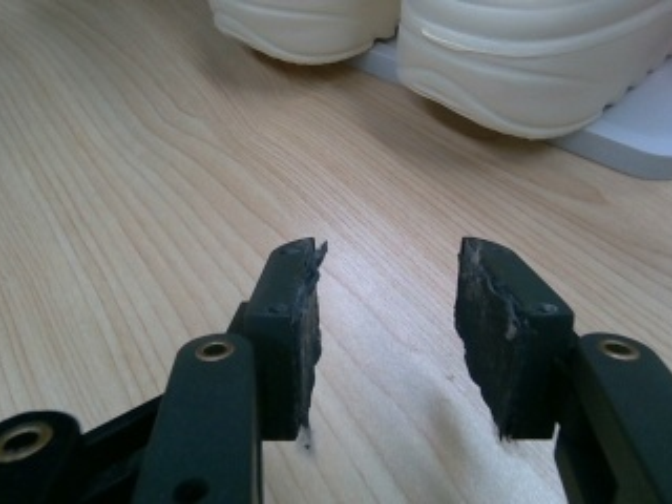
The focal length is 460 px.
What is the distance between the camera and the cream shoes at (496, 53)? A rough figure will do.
I'd estimate 14 centimetres.
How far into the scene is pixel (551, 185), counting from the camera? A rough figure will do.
I'd say 17 centimetres.
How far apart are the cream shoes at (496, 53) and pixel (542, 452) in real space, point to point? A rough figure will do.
About 12 centimetres apart.
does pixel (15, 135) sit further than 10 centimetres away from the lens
yes
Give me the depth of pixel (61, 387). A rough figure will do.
Depth: 15 centimetres.
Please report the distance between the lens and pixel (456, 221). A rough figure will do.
Close to 17 centimetres.
